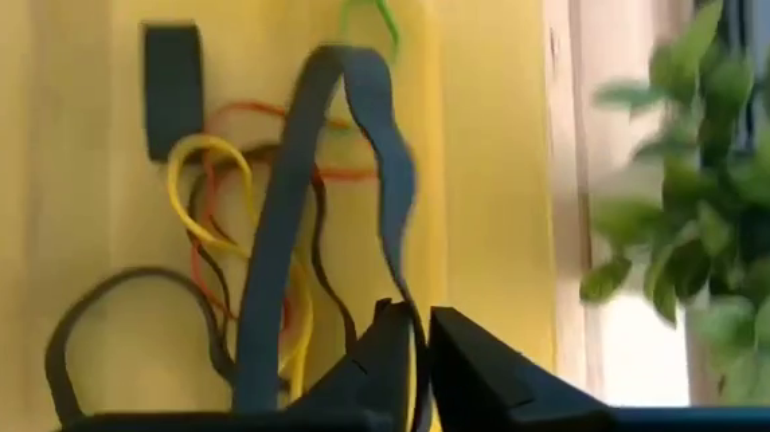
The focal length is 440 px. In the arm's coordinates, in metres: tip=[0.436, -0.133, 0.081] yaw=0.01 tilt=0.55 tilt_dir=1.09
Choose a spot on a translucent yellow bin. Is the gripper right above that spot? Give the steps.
Translucent yellow bin: at (61, 215)
Going straight down, the gripper lands at: (355, 306)
Gap right in the image ≈ -0.112 m
Gap up in the image ≈ 0.034 m
Image right, in the arm's axes = (cos(yaw), sin(yaw)) = (cos(0.01), sin(0.01)) = (1.000, 0.010)
Image up, in the arm's axes = (-sin(yaw), cos(yaw)) = (-0.010, 1.000)
Move = gap right · image right + gap up · image up = -0.112 · (1.000, 0.010) + 0.034 · (-0.010, 1.000) = (-0.112, 0.033) m
Goal = tip + move = (0.436, -0.133) + (-0.112, 0.033) = (0.324, -0.100) m
Length of the move = √((-0.112)² + 0.033²) = 0.117 m
Lined up (within 0.02 m)? 0.117 ≥ 0.02, so no
